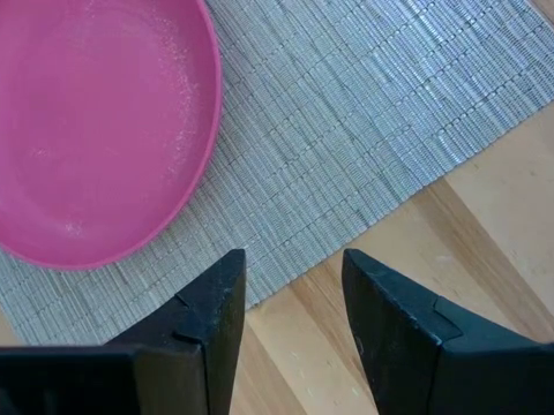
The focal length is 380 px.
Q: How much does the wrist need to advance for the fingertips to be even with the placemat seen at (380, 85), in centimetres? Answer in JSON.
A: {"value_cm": 10.6}
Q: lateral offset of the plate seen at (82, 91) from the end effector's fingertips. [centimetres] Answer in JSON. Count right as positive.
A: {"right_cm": -12.7}
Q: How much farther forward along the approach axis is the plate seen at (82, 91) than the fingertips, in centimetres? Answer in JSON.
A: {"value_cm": 15.1}
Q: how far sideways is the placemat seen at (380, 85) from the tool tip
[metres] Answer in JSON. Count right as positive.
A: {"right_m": 0.047}
